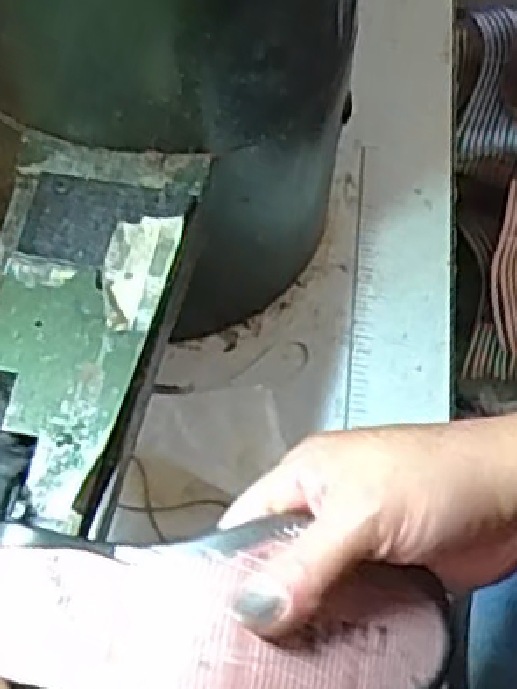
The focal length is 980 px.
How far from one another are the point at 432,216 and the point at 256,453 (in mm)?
217

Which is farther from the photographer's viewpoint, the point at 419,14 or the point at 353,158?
the point at 419,14

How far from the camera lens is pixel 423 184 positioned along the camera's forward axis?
2.239 ft

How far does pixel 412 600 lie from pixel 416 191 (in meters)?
0.362

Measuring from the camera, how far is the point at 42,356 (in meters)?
0.411

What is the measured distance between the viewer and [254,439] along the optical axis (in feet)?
1.884

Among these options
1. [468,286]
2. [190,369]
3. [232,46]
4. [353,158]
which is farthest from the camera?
[468,286]

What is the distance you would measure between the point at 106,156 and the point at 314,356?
0.220 metres

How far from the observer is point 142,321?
42.0cm

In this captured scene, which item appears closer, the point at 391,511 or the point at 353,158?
the point at 391,511

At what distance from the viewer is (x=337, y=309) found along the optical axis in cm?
63.6

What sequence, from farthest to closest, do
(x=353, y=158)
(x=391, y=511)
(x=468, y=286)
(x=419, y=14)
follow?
(x=468, y=286) → (x=419, y=14) → (x=353, y=158) → (x=391, y=511)

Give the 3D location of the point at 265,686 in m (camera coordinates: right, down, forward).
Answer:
(0.003, 0.116, 0.349)

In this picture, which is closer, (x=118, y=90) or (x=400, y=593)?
(x=400, y=593)

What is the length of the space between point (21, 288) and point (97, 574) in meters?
0.129

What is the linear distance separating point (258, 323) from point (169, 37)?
0.854 ft

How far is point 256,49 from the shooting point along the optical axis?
0.412 m

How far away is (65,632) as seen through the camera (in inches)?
14.07

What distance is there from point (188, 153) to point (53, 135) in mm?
64

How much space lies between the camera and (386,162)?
689 mm

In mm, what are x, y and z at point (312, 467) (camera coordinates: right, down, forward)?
(21, 46, 376)

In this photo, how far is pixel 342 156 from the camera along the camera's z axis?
68.1cm

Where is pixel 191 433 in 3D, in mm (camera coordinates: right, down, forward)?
(-38, 51, 579)
